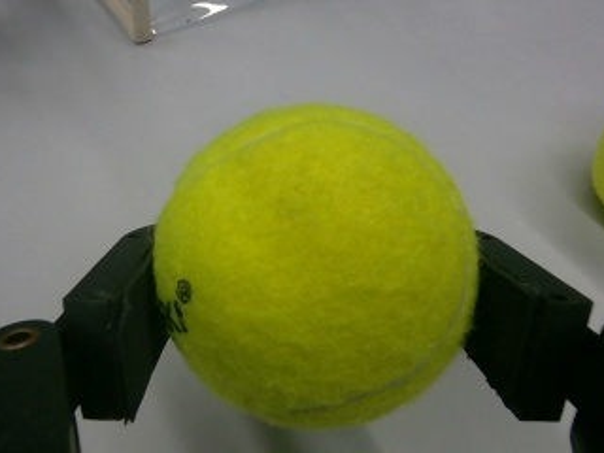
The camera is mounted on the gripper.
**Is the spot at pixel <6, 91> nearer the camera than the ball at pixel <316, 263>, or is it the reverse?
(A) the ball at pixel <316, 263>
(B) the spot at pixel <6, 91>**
A

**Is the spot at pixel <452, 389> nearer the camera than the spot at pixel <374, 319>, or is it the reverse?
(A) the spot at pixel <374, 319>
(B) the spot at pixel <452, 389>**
A

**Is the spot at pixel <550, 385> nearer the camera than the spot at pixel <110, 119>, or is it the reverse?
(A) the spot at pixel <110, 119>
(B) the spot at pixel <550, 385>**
B

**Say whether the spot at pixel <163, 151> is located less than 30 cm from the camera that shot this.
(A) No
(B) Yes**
B

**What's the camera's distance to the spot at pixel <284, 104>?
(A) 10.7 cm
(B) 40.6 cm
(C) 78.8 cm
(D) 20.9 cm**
D

